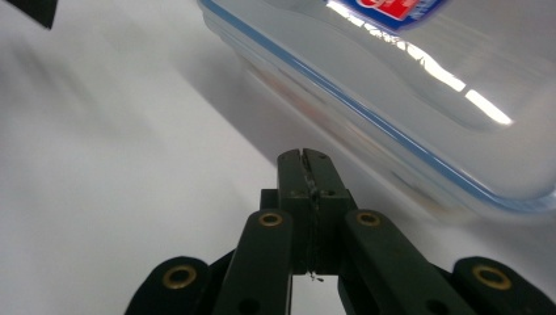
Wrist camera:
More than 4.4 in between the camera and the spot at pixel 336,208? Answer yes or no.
No

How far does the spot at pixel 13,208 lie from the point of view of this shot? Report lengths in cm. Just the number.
16.2

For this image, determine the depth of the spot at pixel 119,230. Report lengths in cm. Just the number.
15.5

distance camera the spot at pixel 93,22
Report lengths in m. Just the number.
0.245

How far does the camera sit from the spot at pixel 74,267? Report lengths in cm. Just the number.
14.6

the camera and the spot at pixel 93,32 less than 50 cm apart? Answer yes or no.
Yes

